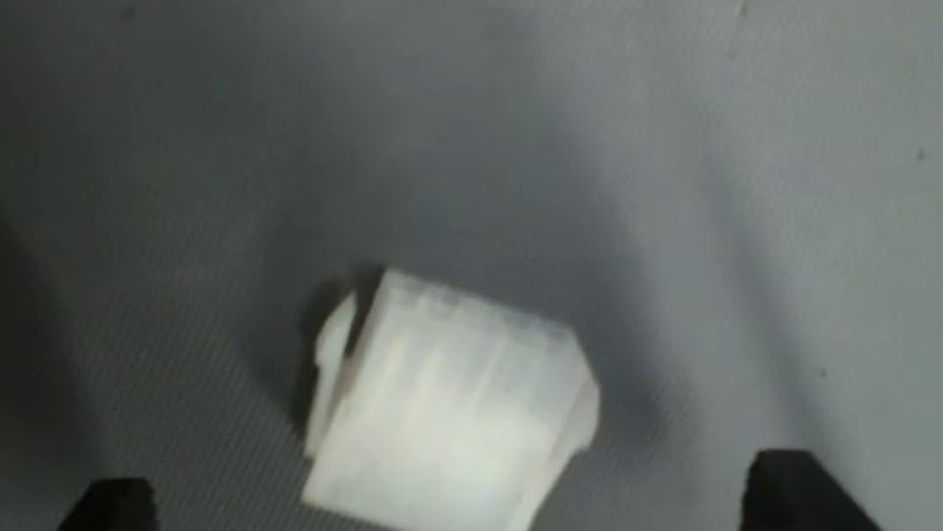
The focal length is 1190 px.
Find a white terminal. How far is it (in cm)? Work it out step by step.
Pixel: (455, 412)
Endpoints: (318, 377), (573, 455)
Apparent size = √((573 − 318)² + (455 − 377)²) = 267 px
Real size ≈ 3.0 cm
Depth = focal length × real size / apparent size = 1190 × 3.0 / 267 = 13.4 cm
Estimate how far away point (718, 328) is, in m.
0.134
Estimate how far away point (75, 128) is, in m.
0.124
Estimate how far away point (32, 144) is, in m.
0.124
